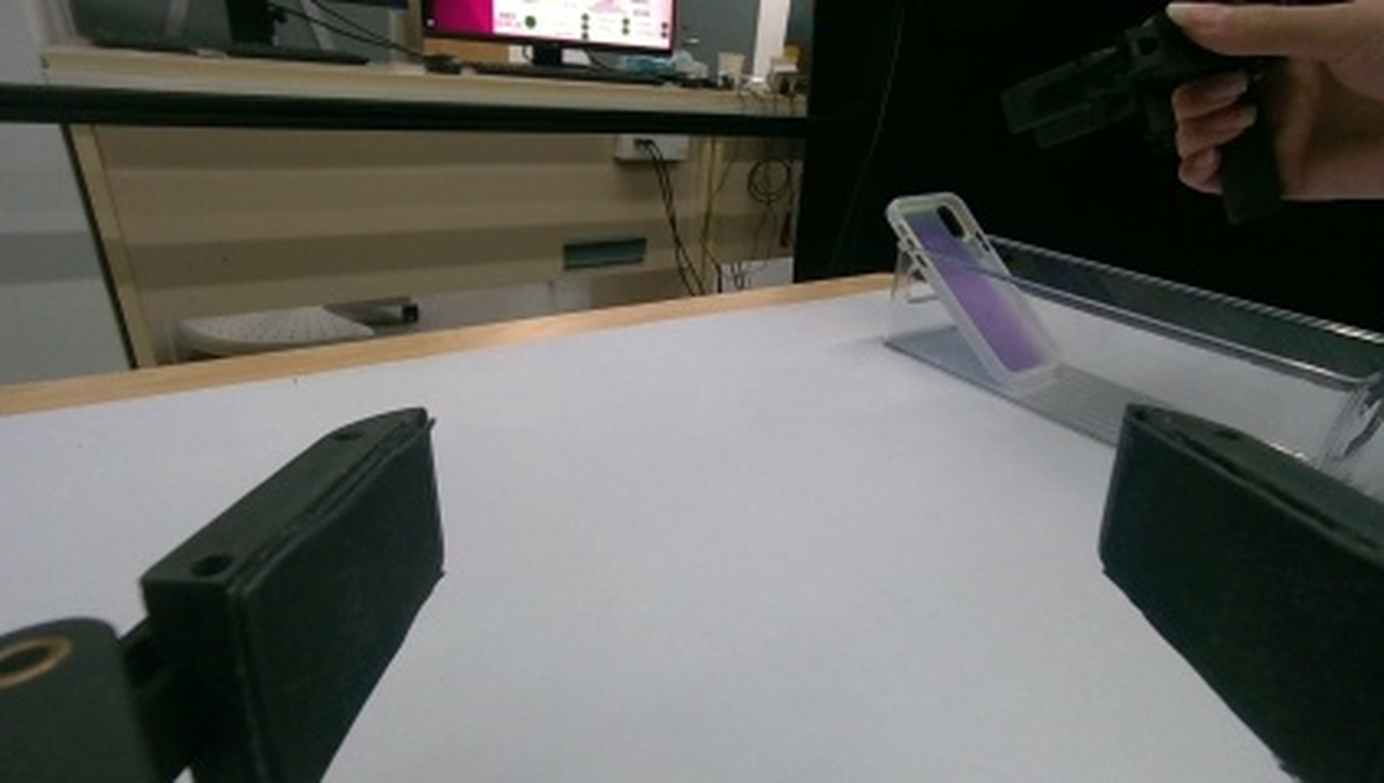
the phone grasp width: 1.5 in
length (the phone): 6.1 in
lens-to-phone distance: 19.0 in
